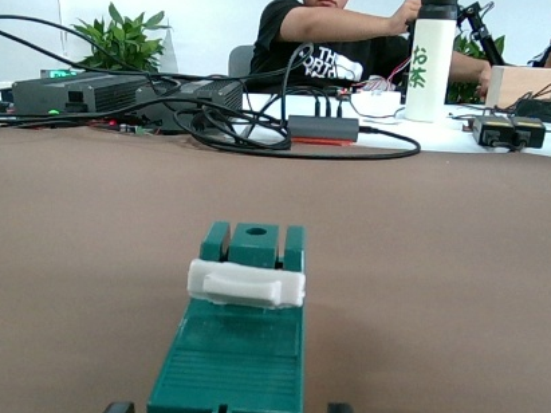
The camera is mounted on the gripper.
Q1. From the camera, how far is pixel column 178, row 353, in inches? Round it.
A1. Depth: 6 inches.

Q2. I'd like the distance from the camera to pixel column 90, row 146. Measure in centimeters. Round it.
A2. I'd estimate 60 centimeters.

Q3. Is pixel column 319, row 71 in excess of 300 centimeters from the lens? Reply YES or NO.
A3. NO

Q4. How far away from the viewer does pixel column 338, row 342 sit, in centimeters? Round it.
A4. Roughly 23 centimeters.

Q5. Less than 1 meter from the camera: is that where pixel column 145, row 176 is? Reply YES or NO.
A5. YES

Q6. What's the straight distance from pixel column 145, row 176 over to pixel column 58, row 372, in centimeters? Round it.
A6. roughly 30 centimeters

